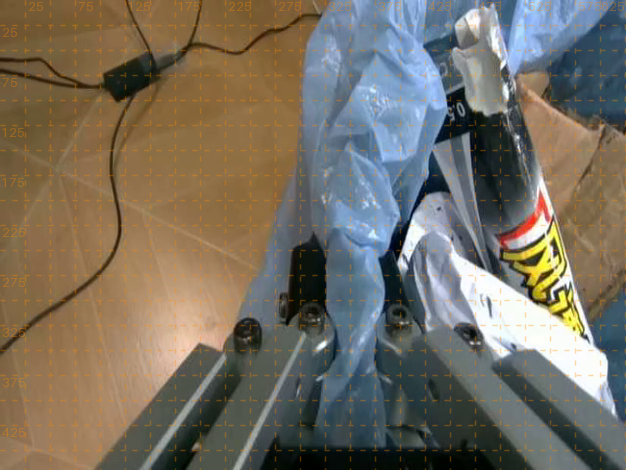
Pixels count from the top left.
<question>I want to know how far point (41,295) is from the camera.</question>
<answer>63.5cm.</answer>
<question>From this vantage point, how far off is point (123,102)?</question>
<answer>Estimated at 80.2cm.</answer>
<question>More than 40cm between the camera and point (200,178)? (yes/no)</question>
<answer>yes</answer>
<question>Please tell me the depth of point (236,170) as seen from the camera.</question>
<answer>I'd estimate 84.5cm.</answer>
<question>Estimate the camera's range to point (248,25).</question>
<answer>That's 100.1cm.</answer>
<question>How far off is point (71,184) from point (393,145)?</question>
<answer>Roughly 84.1cm in a straight line.</answer>
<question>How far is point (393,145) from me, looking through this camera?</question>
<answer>Estimated at 10.0cm.</answer>
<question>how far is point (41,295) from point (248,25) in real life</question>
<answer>About 77.7cm.</answer>
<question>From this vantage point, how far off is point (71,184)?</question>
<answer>Around 71.2cm.</answer>
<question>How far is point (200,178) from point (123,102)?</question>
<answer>I get 24.4cm.</answer>
